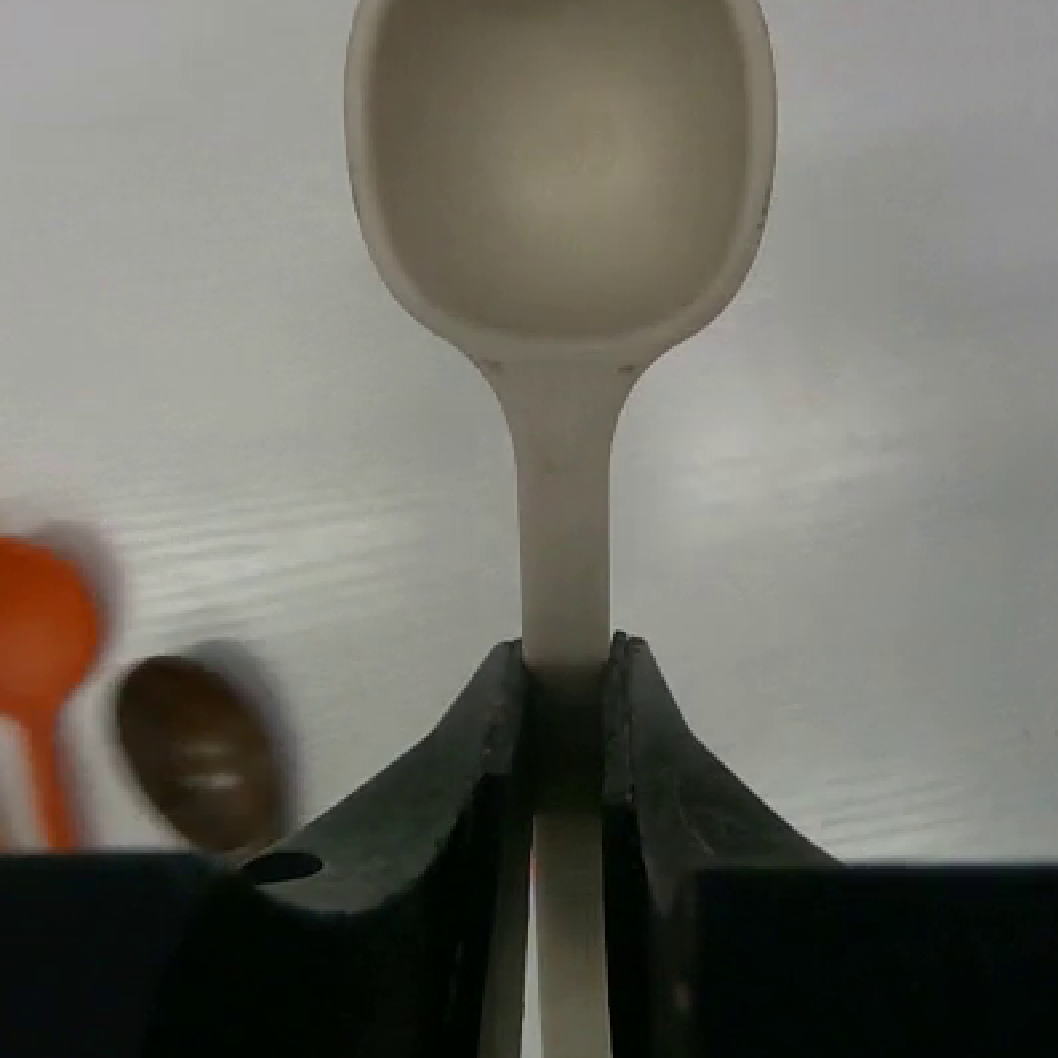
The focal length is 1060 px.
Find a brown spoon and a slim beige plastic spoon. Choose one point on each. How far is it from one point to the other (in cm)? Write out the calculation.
Brown spoon: pixel (201, 755), depth ≈ 23.8 cm
Slim beige plastic spoon: pixel (563, 62), depth ≈ 11.0 cm
Gap in the image plane ≈ 13.4 cm
Depth gap = 23.8 - 11.0 = 12.8 cm
Total distance = sqrt(gap in the image plane^2 + depth gap^2) = sqrt(13.4^2 + 12.8^2) = 18.5 cm
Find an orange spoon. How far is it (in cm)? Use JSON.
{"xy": [1, 616], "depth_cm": 24.4}
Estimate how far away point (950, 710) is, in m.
0.250
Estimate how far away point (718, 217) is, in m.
0.110
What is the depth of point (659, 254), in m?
0.112
